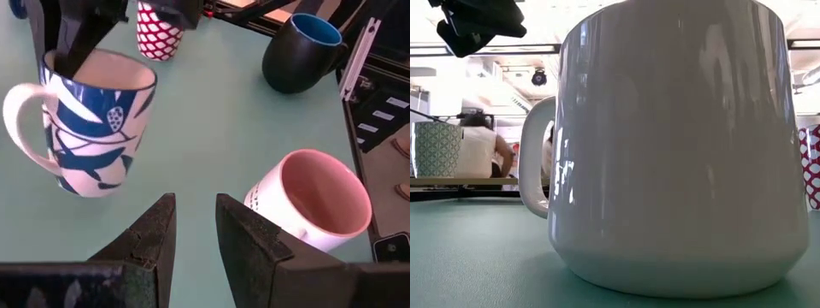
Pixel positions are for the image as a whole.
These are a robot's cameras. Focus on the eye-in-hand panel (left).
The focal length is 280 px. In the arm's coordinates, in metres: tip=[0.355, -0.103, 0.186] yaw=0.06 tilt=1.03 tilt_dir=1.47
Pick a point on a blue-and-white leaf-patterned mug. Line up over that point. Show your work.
Blue-and-white leaf-patterned mug: pixel (94, 120)
Going straight down, the gripper lands at: (132, 299)
Gap right in the picture ~ -0.051 m
Gap up in the picture ~ 0.078 m
Picture right, in the arm's axes = (cos(yaw), sin(yaw)) = (cos(0.06), sin(0.06)) = (0.998, 0.060)
Picture up, in the arm's axes = (-sin(yaw), cos(yaw)) = (-0.060, 0.998)
Move = gap right * picture right + gap up * picture up = -0.051 * (0.998, 0.060) + 0.078 * (-0.060, 0.998) = (-0.056, 0.075) m
Target = tip + move = (0.355, -0.103) + (-0.056, 0.075) = (0.299, -0.028) m
Length of the move = sqrt((-0.056)**2 + 0.075**2) = 0.094 m
Lined up already (within 0.02 m)? 0.094 >= 0.02, so no
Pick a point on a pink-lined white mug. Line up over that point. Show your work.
Pink-lined white mug: pixel (310, 206)
Going straight down, the gripper lands at: (132, 299)
Gap right in the picture ~ 0.200 m
Gap up in the picture ~ 0.103 m
Picture right, in the arm's axes = (cos(yaw), sin(yaw)) = (cos(0.06), sin(0.06)) = (0.998, 0.060)
Picture up, in the arm's axes = (-sin(yaw), cos(yaw)) = (-0.060, 0.998)
Move = gap right * picture right + gap up * picture up = 0.200 * (0.998, 0.060) + 0.103 * (-0.060, 0.998) = (0.193, 0.115) m
Target = tip + move = (0.355, -0.103) + (0.193, 0.115) = (0.548, 0.012) m
Length of the move = sqrt(0.193**2 + 0.115**2) = 0.225 m
Lined up already (within 0.02 m)? 0.225 >= 0.02, so no
